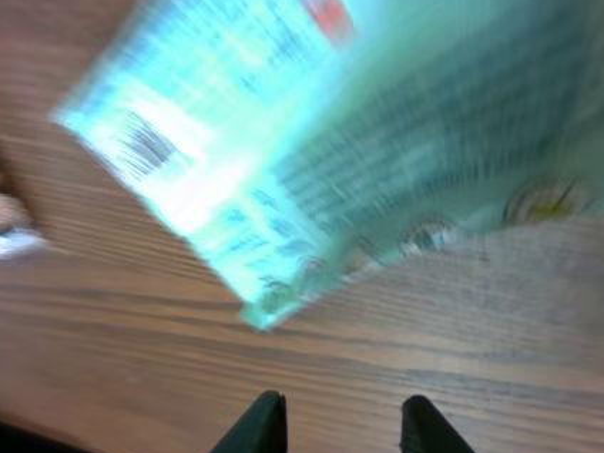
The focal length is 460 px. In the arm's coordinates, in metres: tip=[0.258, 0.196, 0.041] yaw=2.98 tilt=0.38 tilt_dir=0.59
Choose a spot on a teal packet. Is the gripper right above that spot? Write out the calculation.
Teal packet: at (547, 136)
Spot straight below the gripper: (396, 271)
Gap right in the image ≈ 0.028 m
Gap up in the image ≈ 0.045 m
Image right, in the arm's axes = (cos(yaw), sin(yaw)) = (cos(2.98), sin(2.98)) = (-0.987, 0.161)
Image up, in the arm's axes = (-sin(yaw), cos(yaw)) = (-0.161, -0.987)
Move = gap right * image right + gap up * image up = 0.028 * (-0.987, 0.161) + 0.045 * (-0.161, -0.987) = (-0.035, -0.040) m
New position = tip + move = (0.258, 0.196) + (-0.035, -0.040) = (0.223, 0.156) m
Distance to move = sqrt((-0.035)^2 + (-0.040)^2) = 0.053 m
Lined up (within 0.02 m)? 0.053 >= 0.02, so no
